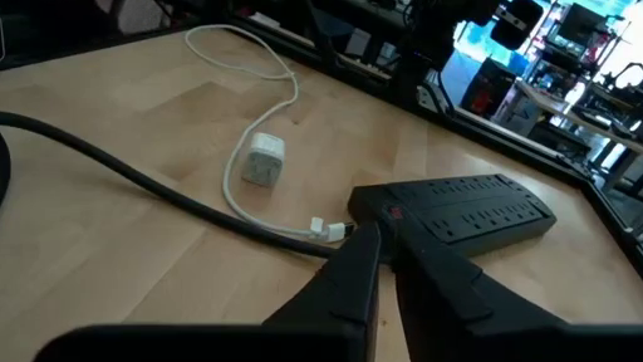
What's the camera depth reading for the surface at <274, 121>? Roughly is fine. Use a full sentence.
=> The estimated depth of the surface at <274, 121> from the camera is 487 millimeters.
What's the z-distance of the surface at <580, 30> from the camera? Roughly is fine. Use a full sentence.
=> The z-distance from the camera to the surface at <580, 30> is 4114 millimeters.
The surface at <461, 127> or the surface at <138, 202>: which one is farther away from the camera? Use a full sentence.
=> Between the surface at <461, 127> and the surface at <138, 202>, the object deeper in the scene is the surface at <461, 127>.
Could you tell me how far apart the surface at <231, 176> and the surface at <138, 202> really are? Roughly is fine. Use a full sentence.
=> The real-world distance between the surface at <231, 176> and the surface at <138, 202> is approximately 86 millimeters.
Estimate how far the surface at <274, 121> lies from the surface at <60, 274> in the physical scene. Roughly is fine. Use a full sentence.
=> As the crow flies, the surface at <60, 274> to the surface at <274, 121> is 294 millimeters.
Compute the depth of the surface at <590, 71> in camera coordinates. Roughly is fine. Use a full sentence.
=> Seen from the camera, the surface at <590, 71> lies at a depth of 3792 millimeters.
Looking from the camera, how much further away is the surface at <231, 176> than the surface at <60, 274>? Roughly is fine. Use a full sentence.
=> The depth of the surface at <231, 176> minus the depth of the surface at <60, 274> comes out to 130 millimeters.
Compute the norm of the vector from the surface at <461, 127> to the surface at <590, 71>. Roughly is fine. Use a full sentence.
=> The real-world distance between the surface at <461, 127> and the surface at <590, 71> is approximately 4062 millimeters.
